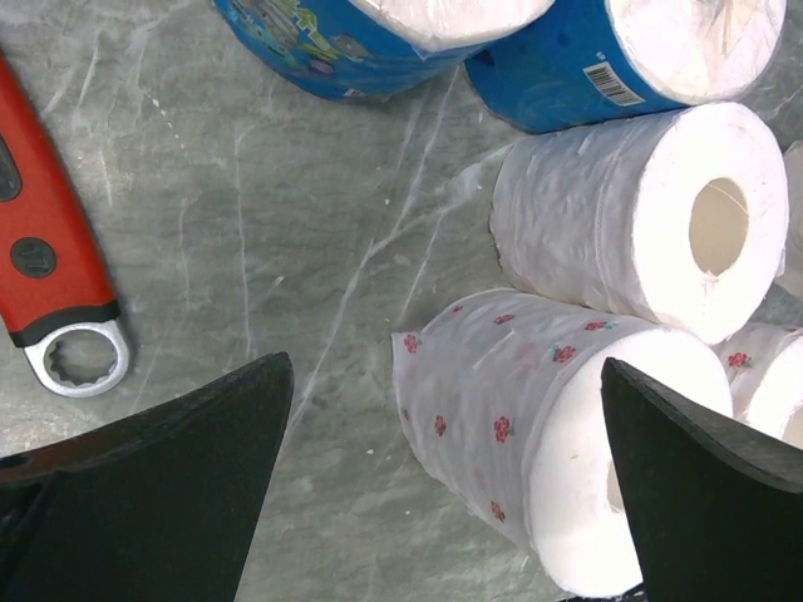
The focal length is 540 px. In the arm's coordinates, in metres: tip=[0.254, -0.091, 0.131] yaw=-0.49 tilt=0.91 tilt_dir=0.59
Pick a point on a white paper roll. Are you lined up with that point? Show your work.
White paper roll: pixel (499, 366)
Spot straight below the gripper: (319, 314)
Error right in the picture ≈ 0.049 m
Error up in the picture ≈ -0.015 m
Picture right, in the arm's axes = (cos(yaw), sin(yaw)) = (cos(-0.49), sin(-0.49)) = (0.882, -0.471)
Picture up, in the arm's axes = (-sin(yaw), cos(yaw)) = (0.471, 0.882)
Move = error right · picture right + error up · picture up = 0.049 · (0.882, -0.471) + (-0.015) · (0.471, 0.882) = (0.036, -0.036) m
Target = tip + move = (0.254, -0.091) + (0.036, -0.036) = (0.290, -0.127) m
Length of the move = √(0.036² + (-0.036)²) = 0.051 m
Lined up (within 0.02 m)? 0.051 ≥ 0.02, so no
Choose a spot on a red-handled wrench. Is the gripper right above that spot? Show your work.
Red-handled wrench: pixel (8, 206)
Spot straight below the gripper: (319, 314)
Error right in the picture ≈ -0.108 m
Error up in the picture ≈ 0.045 m
Picture right, in the arm's axes = (cos(yaw), sin(yaw)) = (cos(-0.49), sin(-0.49)) = (0.882, -0.471)
Picture up, in the arm's axes = (-sin(yaw), cos(yaw)) = (0.471, 0.882)
Move = error right · picture right + error up · picture up = -0.108 · (0.882, -0.471) + 0.045 · (0.471, 0.882) = (-0.074, 0.091) m
Target = tip + move = (0.254, -0.091) + (-0.074, 0.091) = (0.180, 0.000) m
Length of the move = √((-0.074)² + 0.091²) = 0.117 m
Lined up (within 0.02 m)? 0.117 ≥ 0.02, so no
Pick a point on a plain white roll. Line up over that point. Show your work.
Plain white roll: pixel (639, 216)
Spot straight below the gripper: (319, 314)
Error right in the picture ≈ 0.092 m
Error up in the picture ≈ 0.044 m
Picture right, in the arm's axes = (cos(yaw), sin(yaw)) = (cos(-0.49), sin(-0.49)) = (0.882, -0.471)
Picture up, in the arm's axes = (-sin(yaw), cos(yaw)) = (0.471, 0.882)
Move = error right · picture right + error up · picture up = 0.092 · (0.882, -0.471) + 0.044 · (0.471, 0.882) = (0.102, -0.005) m
Target = tip + move = (0.254, -0.091) + (0.102, -0.005) = (0.356, -0.096) m
Length of the move = √(0.102² + (-0.005)²) = 0.102 m
Already lined up (within 0.02 m)? 0.102 ≥ 0.02, so no
